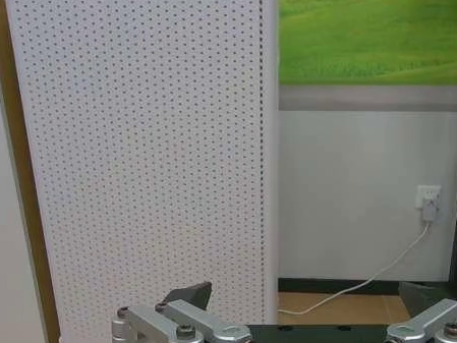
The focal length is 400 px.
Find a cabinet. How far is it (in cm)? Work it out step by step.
Location: (143, 143)
Opposite edges: (32, 158), (275, 158)
Apparent span = 275 - 32 = 243 px
True span ≈ 55.5 cm
Depth = focal length · true span / apparent span = 400 · 55.5 / 243 = 91.4 cm
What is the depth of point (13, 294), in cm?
103.5
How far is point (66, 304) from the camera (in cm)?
100.3
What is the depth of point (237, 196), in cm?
90.9
